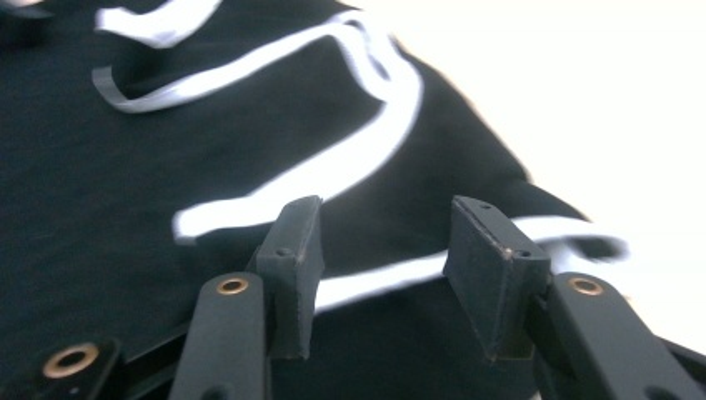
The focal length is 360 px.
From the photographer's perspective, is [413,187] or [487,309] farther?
[413,187]

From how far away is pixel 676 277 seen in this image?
0.15 metres

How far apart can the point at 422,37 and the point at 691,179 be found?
0.16m

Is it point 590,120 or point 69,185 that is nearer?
point 69,185

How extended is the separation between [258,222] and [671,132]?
219 millimetres

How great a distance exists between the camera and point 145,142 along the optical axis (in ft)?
0.58

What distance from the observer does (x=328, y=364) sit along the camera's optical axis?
0.384ft

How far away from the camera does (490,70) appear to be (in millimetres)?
211

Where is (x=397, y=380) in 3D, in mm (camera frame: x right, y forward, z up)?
(14, 114, -57)

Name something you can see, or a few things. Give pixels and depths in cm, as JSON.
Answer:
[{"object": "black fabric", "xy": [100, 217], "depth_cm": 15.7}, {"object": "white strap", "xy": [333, 170], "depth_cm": 17.2}]

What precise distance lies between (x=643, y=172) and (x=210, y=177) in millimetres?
211

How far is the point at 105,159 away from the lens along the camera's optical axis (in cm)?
17.2

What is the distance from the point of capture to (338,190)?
0.17 m

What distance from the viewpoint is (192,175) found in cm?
16.9

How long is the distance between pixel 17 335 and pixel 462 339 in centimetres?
16.1

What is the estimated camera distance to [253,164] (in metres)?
0.17

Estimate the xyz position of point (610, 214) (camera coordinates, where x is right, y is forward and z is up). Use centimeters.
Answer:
(12.0, 16.6, -0.6)

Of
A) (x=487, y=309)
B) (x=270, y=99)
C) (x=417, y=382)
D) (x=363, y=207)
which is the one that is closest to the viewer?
(x=487, y=309)
